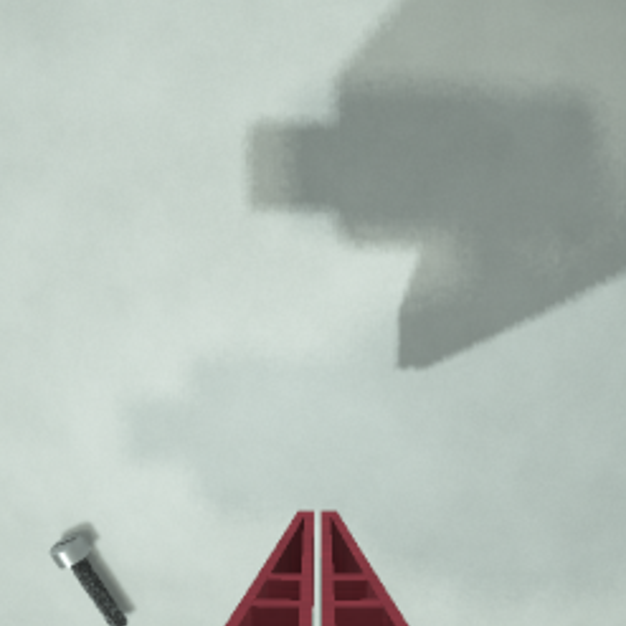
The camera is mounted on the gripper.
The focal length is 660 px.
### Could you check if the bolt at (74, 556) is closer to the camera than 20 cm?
yes

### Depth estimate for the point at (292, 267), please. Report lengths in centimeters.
Its depth is about 15.9 cm.

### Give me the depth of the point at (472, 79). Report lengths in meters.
About 0.148 m from the camera.

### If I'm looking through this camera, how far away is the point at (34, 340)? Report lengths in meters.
Maybe 0.166 m.

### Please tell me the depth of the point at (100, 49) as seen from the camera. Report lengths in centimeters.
Roughly 15.1 cm.

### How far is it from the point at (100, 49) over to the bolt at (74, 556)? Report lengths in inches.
Around 5.3 in.

